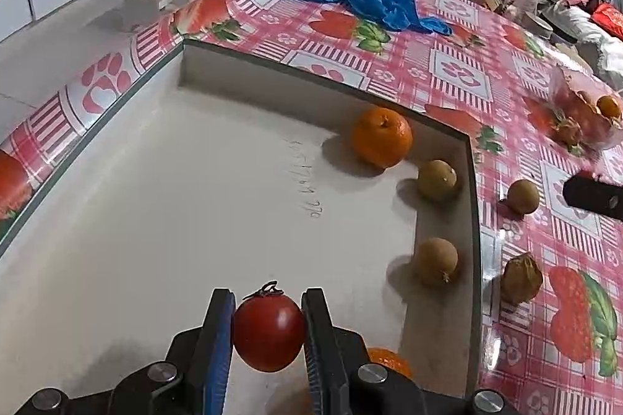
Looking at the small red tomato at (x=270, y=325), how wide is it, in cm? 2.3 cm
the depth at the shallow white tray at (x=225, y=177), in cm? 21.8 cm
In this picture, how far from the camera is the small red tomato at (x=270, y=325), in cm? 10.9 cm
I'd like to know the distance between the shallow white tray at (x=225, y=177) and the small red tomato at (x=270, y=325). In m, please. 0.123 m
